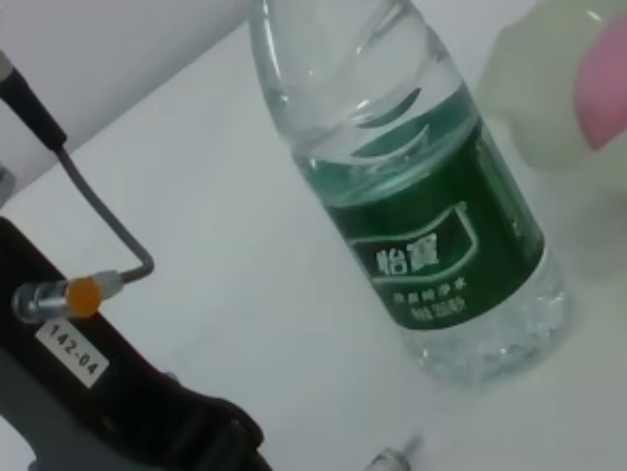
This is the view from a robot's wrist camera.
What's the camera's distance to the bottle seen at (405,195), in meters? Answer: Looks like 0.404 m.
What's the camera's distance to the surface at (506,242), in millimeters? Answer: 419 mm.
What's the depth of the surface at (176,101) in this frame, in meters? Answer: 0.871 m or so.
